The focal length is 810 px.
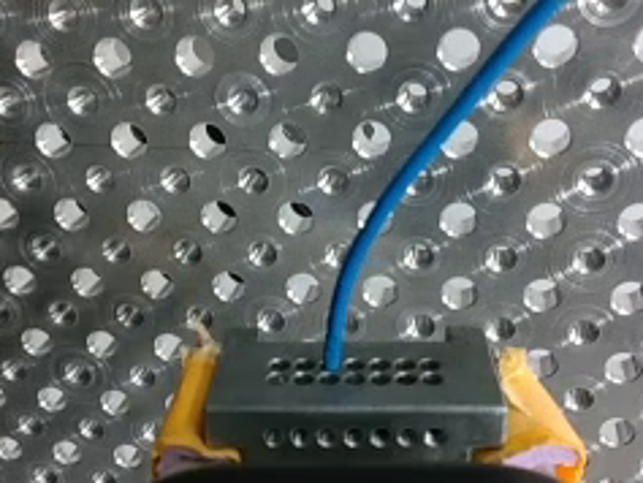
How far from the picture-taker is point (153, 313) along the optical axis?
8.82 inches

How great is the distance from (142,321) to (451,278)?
0.09m

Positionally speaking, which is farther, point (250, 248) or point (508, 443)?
point (250, 248)

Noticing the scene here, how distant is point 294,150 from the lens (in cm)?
19.5

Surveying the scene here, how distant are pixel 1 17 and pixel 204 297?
0.273ft

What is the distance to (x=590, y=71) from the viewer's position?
0.568ft

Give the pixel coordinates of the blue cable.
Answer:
(440, 134)

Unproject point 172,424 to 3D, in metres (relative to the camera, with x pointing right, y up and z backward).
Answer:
(-0.021, -0.026, -0.117)

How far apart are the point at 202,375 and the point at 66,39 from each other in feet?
0.35

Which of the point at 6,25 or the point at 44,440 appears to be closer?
the point at 6,25

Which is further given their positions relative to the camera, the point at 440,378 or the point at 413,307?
the point at 413,307

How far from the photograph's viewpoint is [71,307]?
9.01 inches

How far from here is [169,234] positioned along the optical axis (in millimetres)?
211

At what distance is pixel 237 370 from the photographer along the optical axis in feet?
0.39

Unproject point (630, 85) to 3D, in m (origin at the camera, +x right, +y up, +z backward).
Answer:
(0.065, 0.033, -0.173)

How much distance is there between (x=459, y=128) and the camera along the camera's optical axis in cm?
18.4

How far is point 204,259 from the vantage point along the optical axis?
0.21m

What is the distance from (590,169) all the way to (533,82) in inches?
0.94
